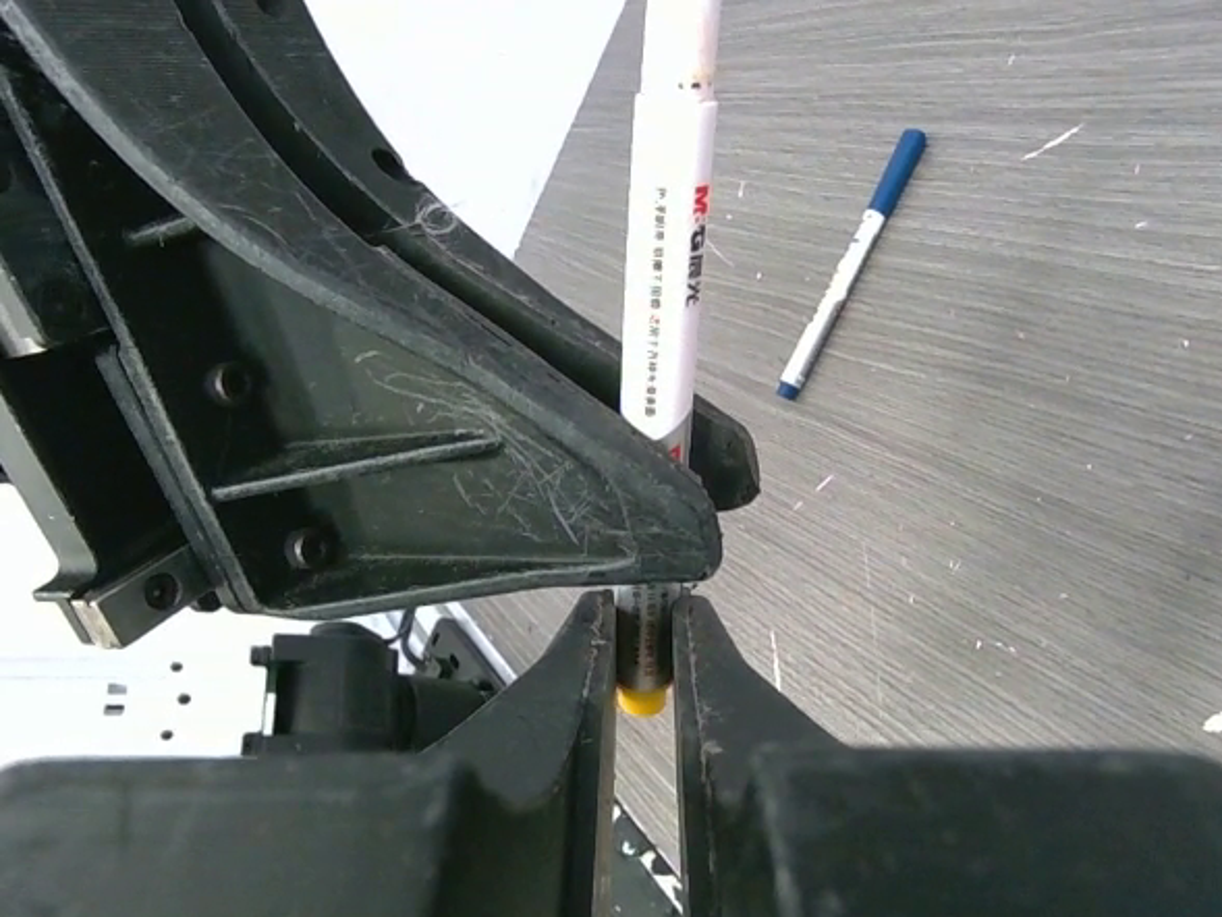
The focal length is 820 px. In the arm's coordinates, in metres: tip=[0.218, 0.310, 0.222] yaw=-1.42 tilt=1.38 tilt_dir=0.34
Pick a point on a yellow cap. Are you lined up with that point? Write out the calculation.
Yellow cap: at (644, 704)
Spot straight below the gripper: (641, 605)
Offset right in the image ≈ 0.003 m
Offset up in the image ≈ -0.019 m
Image right, in the arm's axes = (cos(yaw), sin(yaw)) = (cos(-1.42), sin(-1.42)) = (0.150, -0.989)
Image up, in the arm's axes = (-sin(yaw), cos(yaw)) = (0.989, 0.150)
Move = offset right × image right + offset up × image up = 0.003 × (0.150, -0.989) + (-0.019) × (0.989, 0.150) = (-0.018, -0.006) m
New position = tip + move = (0.218, 0.310) + (-0.018, -0.006) = (0.200, 0.304) m
Length of the move = √((-0.018)² + (-0.006)²) = 0.019 m
Lined up (within 0.02 m)? 0.019 < 0.02, so yes
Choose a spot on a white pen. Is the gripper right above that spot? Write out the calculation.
White pen: at (909, 146)
Spot straight below the gripper: (641, 605)
Offset right in the image ≈ -0.007 m (measured parallel to the ground, though from here the point appears right of the landing spot)
Offset up in the image ≈ 0.273 m
Image right, in the arm's axes = (cos(yaw), sin(yaw)) = (cos(-1.42), sin(-1.42)) = (0.150, -0.989)
Image up, in the arm's axes = (-sin(yaw), cos(yaw)) = (0.989, 0.150)
Move = offset right × image right + offset up × image up = -0.007 × (0.150, -0.989) + 0.273 × (0.989, 0.150) = (0.269, 0.048) m
New position = tip + move = (0.218, 0.310) + (0.269, 0.048) = (0.487, 0.358) m
Length of the move = √(0.269² + 0.048²) = 0.273 m
Lined up (within 0.02 m)? 0.273 ≥ 0.02, so no
